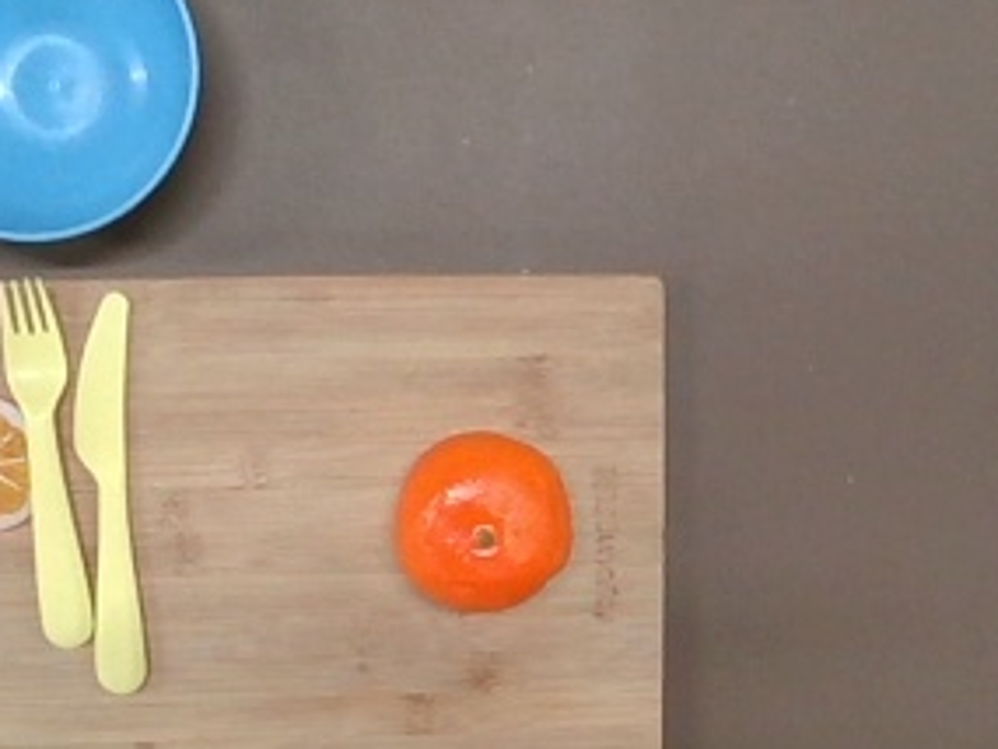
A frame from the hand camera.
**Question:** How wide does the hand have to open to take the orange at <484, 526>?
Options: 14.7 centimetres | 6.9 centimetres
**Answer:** 6.9 centimetres

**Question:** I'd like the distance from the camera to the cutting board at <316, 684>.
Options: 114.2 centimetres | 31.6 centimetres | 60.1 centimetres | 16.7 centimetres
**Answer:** 60.1 centimetres

